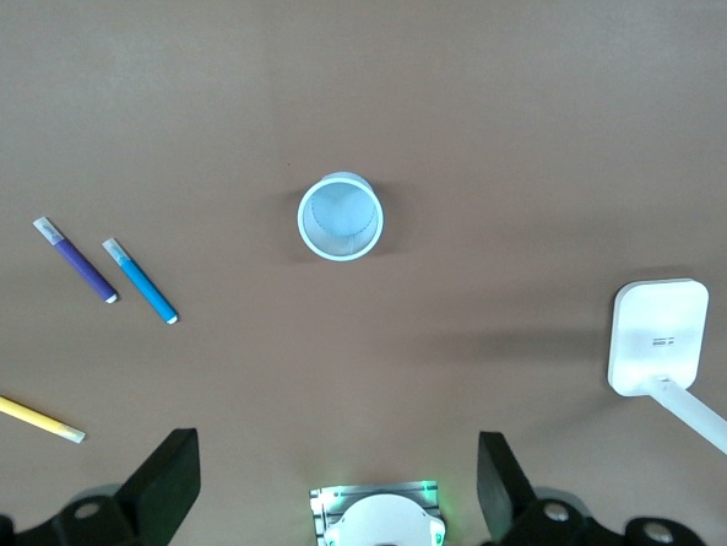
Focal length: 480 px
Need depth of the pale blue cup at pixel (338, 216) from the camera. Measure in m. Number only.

0.595

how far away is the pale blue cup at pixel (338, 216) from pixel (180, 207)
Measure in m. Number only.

0.199

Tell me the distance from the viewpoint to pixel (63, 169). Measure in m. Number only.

0.586

